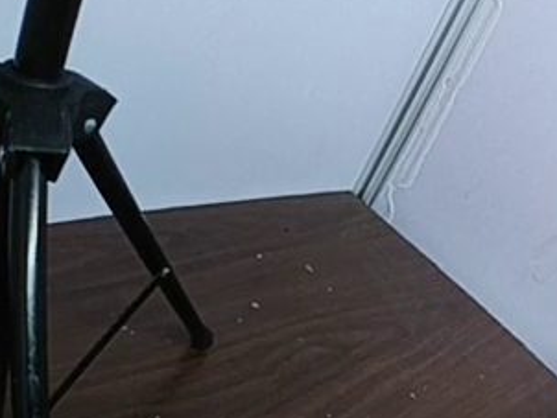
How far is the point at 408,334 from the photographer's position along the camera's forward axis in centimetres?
64.0

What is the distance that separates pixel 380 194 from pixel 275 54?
0.346 m

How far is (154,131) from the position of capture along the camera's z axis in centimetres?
60.4

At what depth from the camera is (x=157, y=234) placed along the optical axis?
0.623 metres

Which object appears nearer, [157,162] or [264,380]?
[264,380]

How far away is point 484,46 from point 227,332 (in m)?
0.536

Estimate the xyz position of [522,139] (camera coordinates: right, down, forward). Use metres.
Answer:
(0.320, -0.098, 0.774)

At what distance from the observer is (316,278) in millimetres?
665

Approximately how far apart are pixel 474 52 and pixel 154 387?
62.5 centimetres

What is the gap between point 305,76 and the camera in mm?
707

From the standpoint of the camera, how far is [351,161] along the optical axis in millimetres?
868

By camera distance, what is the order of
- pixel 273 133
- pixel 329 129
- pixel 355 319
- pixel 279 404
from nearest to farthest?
pixel 279 404, pixel 355 319, pixel 273 133, pixel 329 129

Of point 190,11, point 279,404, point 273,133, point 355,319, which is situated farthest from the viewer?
point 273,133

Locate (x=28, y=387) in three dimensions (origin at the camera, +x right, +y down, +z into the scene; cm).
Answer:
(-8.2, 5.7, 18.6)

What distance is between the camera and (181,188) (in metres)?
0.679

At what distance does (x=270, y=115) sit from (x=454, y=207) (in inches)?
12.33

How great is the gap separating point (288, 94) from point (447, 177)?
0.938ft

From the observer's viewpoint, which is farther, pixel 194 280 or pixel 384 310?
pixel 384 310

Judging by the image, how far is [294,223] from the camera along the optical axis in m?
0.752

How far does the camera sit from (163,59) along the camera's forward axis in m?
0.565

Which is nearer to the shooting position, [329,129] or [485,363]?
[485,363]

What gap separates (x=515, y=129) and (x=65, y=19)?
70.0cm

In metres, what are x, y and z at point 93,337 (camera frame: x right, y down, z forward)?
(-0.146, 0.099, 0.465)
